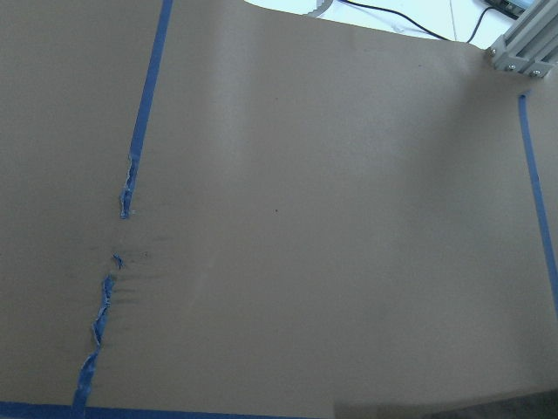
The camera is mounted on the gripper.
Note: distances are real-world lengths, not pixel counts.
The distance of the spot at pixel x=124, y=336 from the spot at pixel x=66, y=92 is about nine inches.
The camera is separated from the spot at pixel x=105, y=406 by eleven inches.
The z-distance from the camera to the spot at pixel x=124, y=336 is twelve inches.
The depth of the spot at pixel x=321, y=252 is fourteen inches.
The estimated depth of the spot at pixel x=356, y=61 from the camera is seventeen inches.
The distance between the camera and the spot at pixel x=309, y=24 comes out to seventeen inches.
